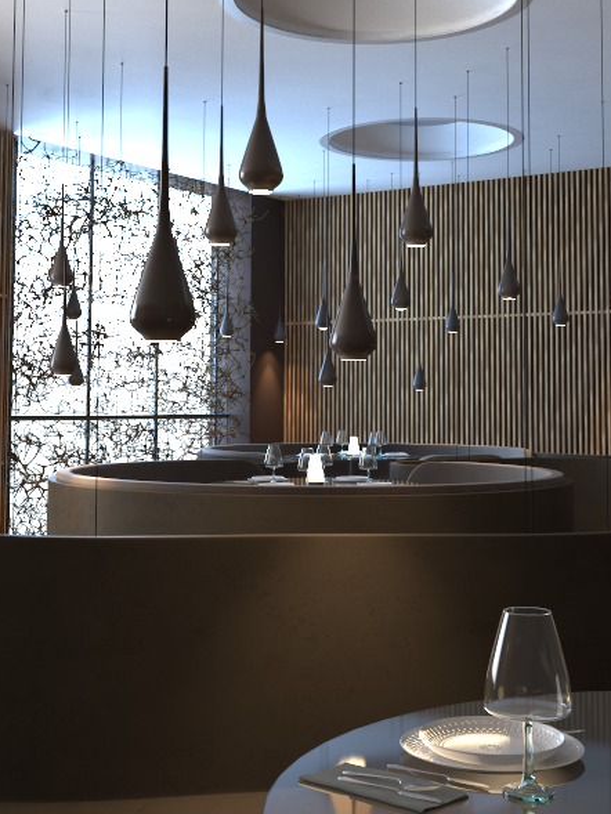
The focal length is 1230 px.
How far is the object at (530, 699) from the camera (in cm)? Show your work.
Opposite edges: (519, 606), (536, 805)
True size ≈ 32.7 cm
Size in pixels = √((536 - 519)² + (805 - 606)²) = 200 px
Distance from the camera = focal length × true size / size in pixels = 1230 × 32.7 / 200 = 201.1 cm
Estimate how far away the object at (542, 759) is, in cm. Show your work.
Opposite edges: (401, 747), (582, 756)
True size ≈ 32.9 cm
Size in pixels = √((582 - 401)² + (756 - 747)²) = 181 px
Distance from the camera = focal length × true size / size in pixels = 1230 × 32.9 / 181 = 223.6 cm
